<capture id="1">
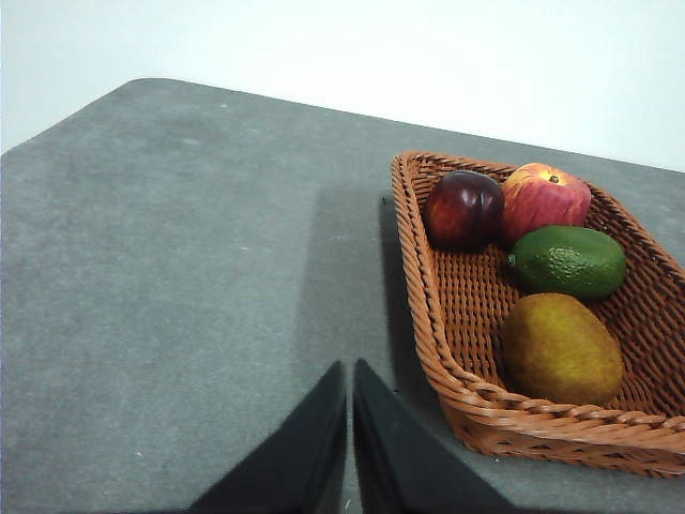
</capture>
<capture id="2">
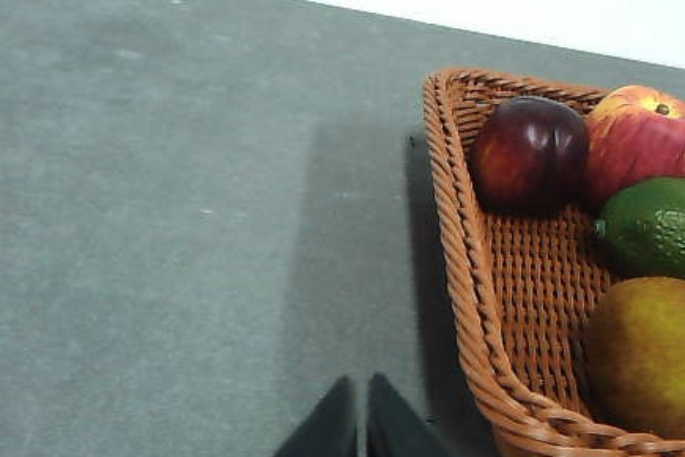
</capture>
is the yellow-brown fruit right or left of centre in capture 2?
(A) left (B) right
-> B
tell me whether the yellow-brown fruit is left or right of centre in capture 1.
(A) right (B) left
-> A
